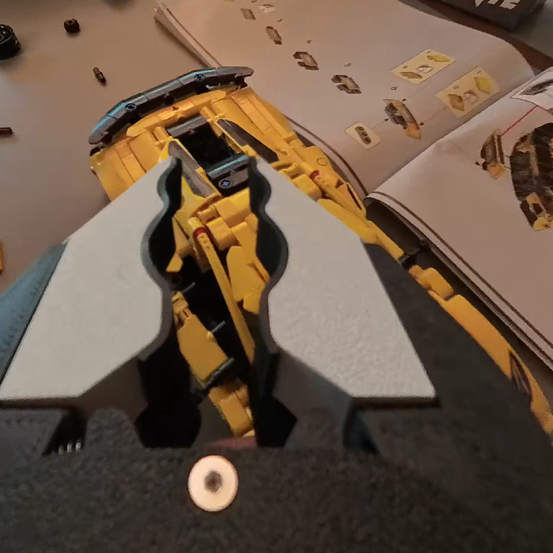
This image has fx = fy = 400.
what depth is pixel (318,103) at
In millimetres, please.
about 291 millimetres

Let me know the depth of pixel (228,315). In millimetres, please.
about 204 millimetres

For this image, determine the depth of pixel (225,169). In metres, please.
about 0.199 metres

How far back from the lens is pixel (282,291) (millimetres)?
about 84 millimetres

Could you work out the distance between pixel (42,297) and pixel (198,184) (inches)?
about 5.0 inches

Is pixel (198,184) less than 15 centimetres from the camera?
no

